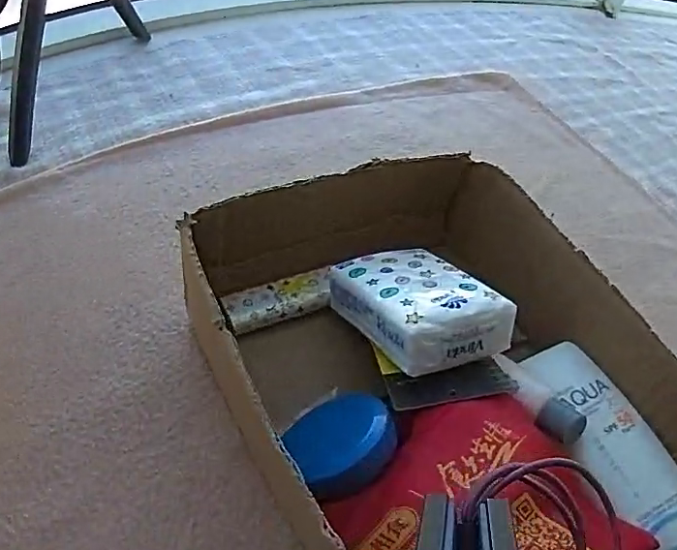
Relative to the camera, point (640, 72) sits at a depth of 28.7 inches.
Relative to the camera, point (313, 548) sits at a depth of 8.7 inches.
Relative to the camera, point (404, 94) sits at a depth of 20.8 inches.
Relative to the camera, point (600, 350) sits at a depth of 11.6 inches.
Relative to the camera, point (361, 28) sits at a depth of 24.7 inches.
